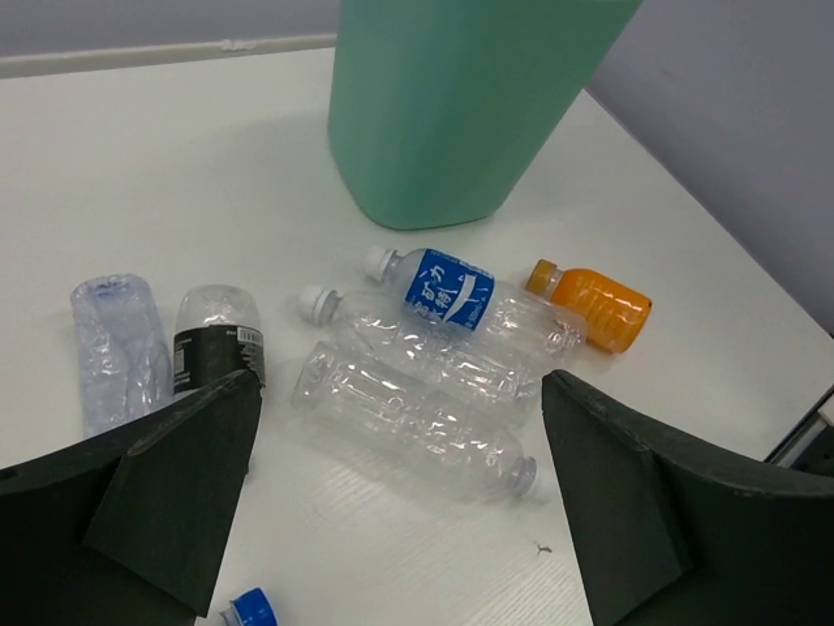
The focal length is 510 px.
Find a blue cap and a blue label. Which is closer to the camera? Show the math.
Blue cap: at (253, 607), depth: about 29.8 cm
Blue label: at (450, 290), depth: about 43.7 cm
Compare the depths: 29.8 < 43.7
Answer: blue cap
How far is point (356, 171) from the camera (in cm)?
50.3
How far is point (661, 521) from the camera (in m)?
0.076
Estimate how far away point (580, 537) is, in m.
0.115
